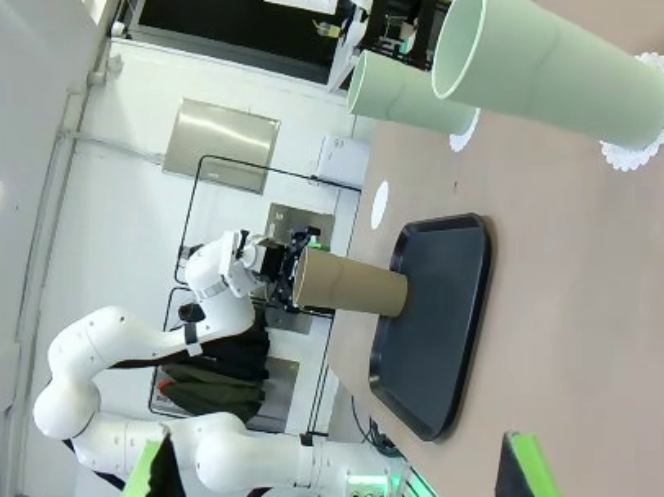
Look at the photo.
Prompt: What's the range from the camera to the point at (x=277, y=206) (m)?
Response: 4.553 m.

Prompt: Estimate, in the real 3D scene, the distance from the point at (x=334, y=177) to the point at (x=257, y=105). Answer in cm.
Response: 82.7 cm.

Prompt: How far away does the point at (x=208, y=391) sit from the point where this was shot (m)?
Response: 4.164 m.

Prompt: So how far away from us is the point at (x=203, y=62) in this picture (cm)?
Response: 444.5 cm.

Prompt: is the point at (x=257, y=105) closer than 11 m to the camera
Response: Yes.

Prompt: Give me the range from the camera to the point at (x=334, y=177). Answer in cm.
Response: 457.5 cm.

